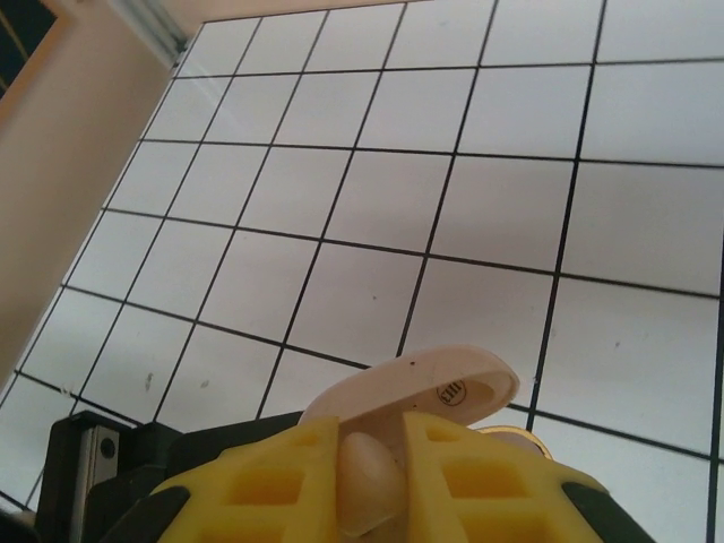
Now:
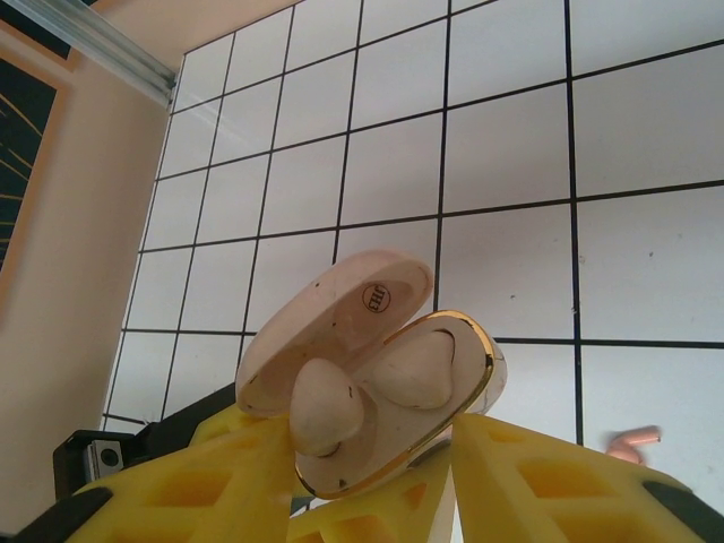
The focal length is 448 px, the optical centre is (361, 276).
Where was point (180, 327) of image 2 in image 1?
[128, 298]
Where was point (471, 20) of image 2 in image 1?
[497, 79]
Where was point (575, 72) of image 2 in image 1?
[582, 155]
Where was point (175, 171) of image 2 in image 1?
[164, 136]
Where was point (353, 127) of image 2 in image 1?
[360, 145]
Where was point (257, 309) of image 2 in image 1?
[216, 301]
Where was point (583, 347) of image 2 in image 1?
[536, 418]
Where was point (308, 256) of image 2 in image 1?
[283, 260]
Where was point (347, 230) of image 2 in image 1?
[330, 244]
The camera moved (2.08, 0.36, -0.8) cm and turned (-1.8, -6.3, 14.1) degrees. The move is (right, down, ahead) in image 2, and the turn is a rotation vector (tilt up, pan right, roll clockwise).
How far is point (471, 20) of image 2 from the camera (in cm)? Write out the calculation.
In image 1: (497, 79)
Lens distortion: small
Without the rotation = (497, 79) rotated by (1.8, 6.3, -14.1) degrees = (497, 20)
Disparity in x = 497 - 471 = 26 px
Pixels from centre = 497 - 361 = 136 px
Depth = (focal length * move right - pixels from centre * move ahead) / disparity = (448 * 2.08 - 136 * (-0.8)) / 26 = (931.84 - (-108.8)) / 26 = 1040.64 / 26 = 40.0 cm
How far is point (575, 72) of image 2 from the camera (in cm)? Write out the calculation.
In image 1: (582, 155)
Lens distortion: small
Without the rotation = (582, 155) rotated by (1.8, 6.3, -14.1) degrees = (608, 72)
Disparity in x = 608 - 575 = 33 px
Pixels from centre = 608 - 361 = 247 px
Depth = (focal length * move right - pixels from centre * move ahead) / disparity = (448 * 2.08 - 247 * (-0.8)) / 33 = (931.84 - (-197.6)) / 33 = 1129.44 / 33 = 34.2 cm
